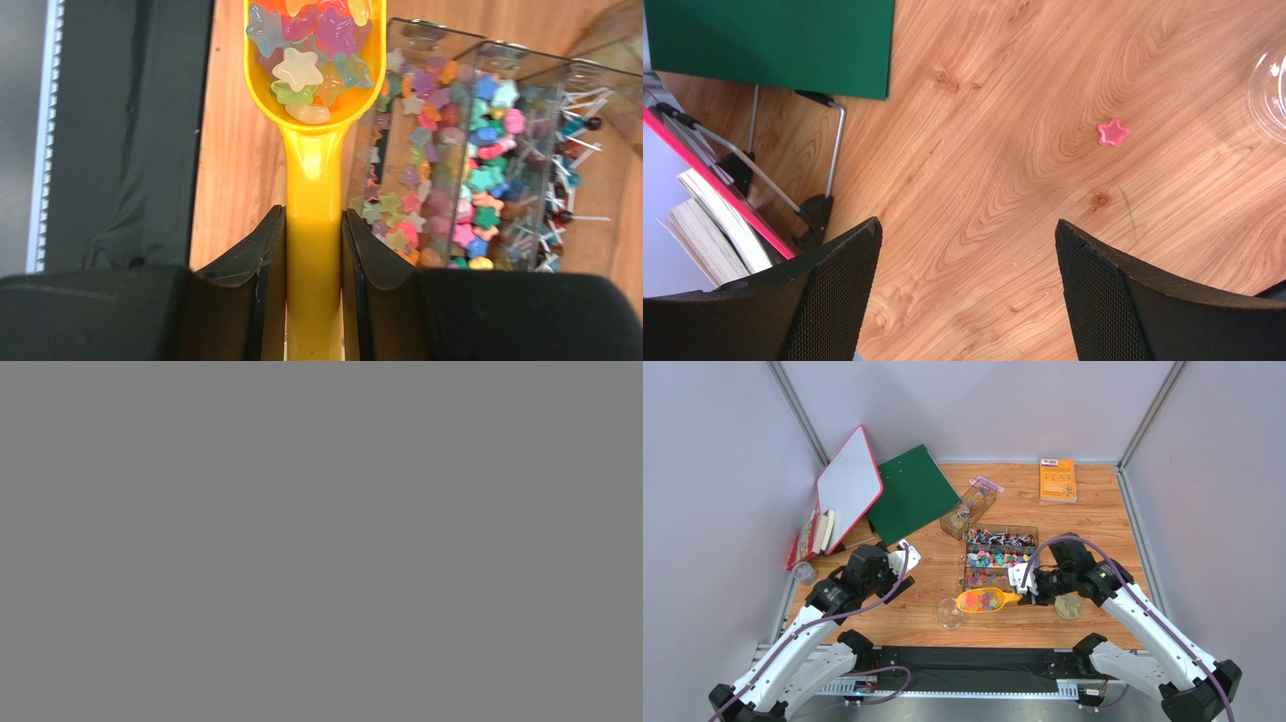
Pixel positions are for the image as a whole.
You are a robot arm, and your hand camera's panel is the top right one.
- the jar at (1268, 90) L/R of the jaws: right
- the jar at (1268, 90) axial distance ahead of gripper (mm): 98
